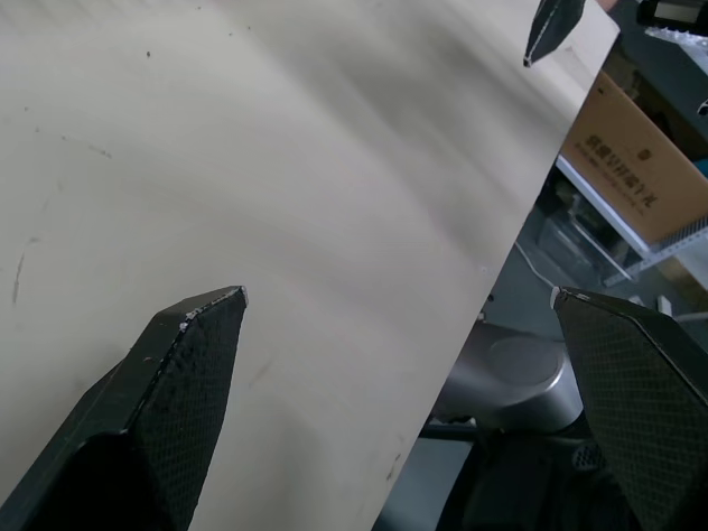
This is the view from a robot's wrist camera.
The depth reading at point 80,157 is 121 millimetres.
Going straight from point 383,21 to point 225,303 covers 222 millimetres.
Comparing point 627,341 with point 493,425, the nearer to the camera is point 627,341.
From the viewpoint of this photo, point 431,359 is 151 millimetres away.
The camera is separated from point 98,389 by 64 millimetres.
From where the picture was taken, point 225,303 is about 87 millimetres away.
